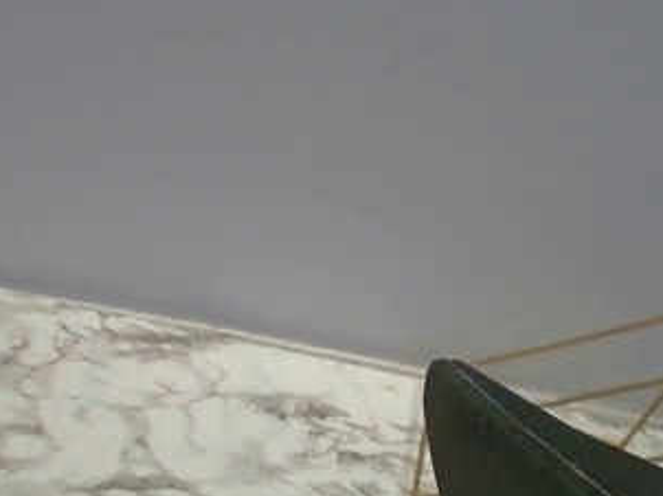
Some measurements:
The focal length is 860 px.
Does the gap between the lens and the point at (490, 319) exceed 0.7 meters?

Yep.

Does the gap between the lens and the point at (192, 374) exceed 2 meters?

Nope.

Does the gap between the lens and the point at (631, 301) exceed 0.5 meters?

Yep.

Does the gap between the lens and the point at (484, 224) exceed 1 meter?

Nope.

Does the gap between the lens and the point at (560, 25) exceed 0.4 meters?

Yep.

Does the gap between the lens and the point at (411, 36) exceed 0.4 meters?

Yep.

